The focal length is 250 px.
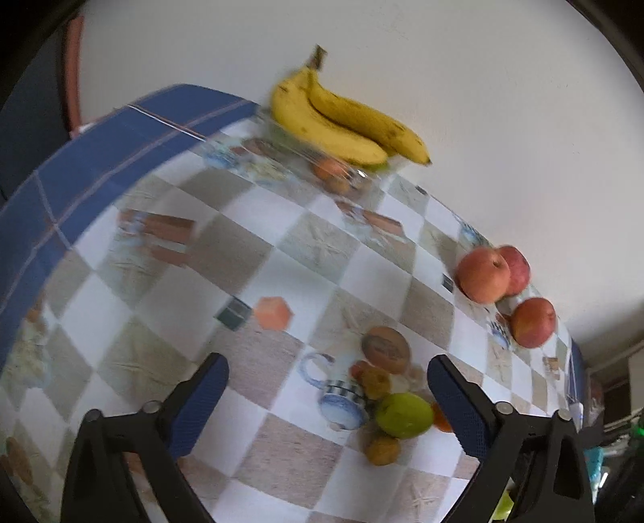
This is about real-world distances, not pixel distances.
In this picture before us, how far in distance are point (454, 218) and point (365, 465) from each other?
0.367 m

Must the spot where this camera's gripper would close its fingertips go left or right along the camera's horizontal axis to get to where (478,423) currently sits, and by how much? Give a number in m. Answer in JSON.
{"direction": "right", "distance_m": 0.052}

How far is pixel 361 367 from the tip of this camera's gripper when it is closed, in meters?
0.081

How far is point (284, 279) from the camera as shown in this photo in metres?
0.210

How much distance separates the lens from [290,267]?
0.710 ft

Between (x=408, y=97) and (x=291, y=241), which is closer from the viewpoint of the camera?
(x=291, y=241)

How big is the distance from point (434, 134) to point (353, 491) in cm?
43.3

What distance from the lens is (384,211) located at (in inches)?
12.01

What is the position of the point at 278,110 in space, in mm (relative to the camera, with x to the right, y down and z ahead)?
(-56, -202, 235)

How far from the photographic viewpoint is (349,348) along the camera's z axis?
201mm

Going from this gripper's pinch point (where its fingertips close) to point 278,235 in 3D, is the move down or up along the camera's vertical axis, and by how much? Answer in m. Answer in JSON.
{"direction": "up", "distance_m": 0.079}

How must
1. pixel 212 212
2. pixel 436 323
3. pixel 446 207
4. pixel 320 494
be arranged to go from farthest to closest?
pixel 446 207 → pixel 436 323 → pixel 212 212 → pixel 320 494

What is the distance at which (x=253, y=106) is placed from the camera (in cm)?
34.3

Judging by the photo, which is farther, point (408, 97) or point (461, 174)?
point (461, 174)

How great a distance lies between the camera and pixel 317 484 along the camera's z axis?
0.462 ft

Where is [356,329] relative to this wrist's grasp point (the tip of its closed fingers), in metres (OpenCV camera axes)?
(0.027, 0.006, 0.080)

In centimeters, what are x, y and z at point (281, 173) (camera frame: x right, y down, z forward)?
(-5.5, -13.3, 27.6)

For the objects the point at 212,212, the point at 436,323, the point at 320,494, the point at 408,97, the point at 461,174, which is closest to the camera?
the point at 320,494

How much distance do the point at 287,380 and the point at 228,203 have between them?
0.579ft

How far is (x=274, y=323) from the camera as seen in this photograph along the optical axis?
0.191 m

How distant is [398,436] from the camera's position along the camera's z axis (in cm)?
16.0

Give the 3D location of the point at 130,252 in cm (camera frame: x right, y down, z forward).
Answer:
(-17.6, -2.8, 17.0)

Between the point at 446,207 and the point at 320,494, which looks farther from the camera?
the point at 446,207

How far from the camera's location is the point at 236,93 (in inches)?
13.75

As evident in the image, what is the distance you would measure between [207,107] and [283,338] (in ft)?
1.320

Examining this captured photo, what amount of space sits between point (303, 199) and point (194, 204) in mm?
117

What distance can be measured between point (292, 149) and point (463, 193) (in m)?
0.271
